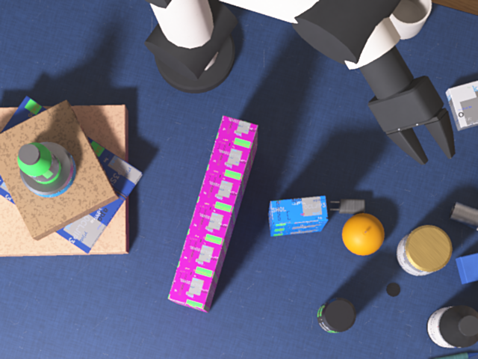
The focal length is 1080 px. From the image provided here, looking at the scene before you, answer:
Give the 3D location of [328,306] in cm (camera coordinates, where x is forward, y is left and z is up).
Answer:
(166.8, -13.9, -19.6)

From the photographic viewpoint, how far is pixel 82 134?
5.698 ft

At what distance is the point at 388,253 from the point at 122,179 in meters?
0.463

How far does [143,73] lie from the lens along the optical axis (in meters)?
1.863

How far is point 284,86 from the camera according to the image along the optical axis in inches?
73.13

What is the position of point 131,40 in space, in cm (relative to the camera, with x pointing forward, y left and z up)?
(187.2, 18.7, 24.1)

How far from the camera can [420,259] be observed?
5.582ft

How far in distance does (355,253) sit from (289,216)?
19.1 centimetres

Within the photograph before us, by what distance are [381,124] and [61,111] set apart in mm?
550

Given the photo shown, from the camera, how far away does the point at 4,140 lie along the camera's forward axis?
1737 mm

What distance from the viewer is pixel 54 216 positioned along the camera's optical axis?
5.635ft

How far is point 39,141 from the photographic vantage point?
5.695 feet

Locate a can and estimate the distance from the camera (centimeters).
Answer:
(336, 315), 166.6 centimeters

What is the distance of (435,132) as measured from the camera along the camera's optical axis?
4.725ft

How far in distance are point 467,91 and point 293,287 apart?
1.452 ft

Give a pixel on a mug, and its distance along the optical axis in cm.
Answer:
(410, 16), 187.0 cm
